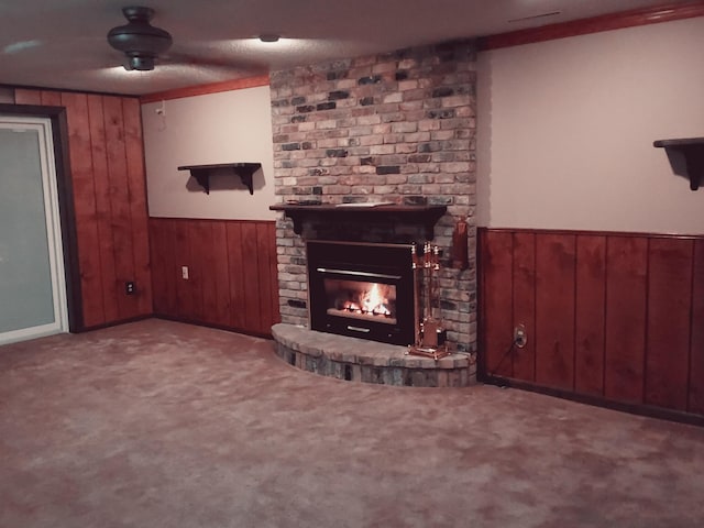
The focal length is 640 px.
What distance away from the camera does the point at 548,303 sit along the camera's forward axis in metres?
3.80

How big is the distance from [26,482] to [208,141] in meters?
3.37

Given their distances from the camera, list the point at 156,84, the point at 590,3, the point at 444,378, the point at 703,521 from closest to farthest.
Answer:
1. the point at 703,521
2. the point at 590,3
3. the point at 444,378
4. the point at 156,84

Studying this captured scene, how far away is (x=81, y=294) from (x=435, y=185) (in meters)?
3.51

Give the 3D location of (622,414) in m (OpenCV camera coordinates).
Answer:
(1.50, 0.83, 3.54)

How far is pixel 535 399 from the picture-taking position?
3.78 m

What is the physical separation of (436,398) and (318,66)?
8.03ft

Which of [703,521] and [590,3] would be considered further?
[590,3]

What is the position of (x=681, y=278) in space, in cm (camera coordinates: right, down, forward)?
(171, 8, 331)

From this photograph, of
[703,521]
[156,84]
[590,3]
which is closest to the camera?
[703,521]

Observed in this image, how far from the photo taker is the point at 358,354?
414 cm

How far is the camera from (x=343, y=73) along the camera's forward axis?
4422mm

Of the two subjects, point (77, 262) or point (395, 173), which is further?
point (77, 262)

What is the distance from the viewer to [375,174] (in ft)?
14.3

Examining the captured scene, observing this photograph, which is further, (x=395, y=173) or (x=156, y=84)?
(x=156, y=84)

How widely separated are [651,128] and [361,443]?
2216 mm

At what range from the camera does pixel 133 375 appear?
4.46 m

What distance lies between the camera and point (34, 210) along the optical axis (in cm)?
557

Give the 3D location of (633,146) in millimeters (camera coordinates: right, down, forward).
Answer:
(1494, -623, 3396)

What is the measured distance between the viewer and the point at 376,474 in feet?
9.43

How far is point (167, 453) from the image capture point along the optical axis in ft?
10.4

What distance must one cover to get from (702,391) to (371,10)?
258 centimetres

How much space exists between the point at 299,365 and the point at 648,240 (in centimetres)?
238
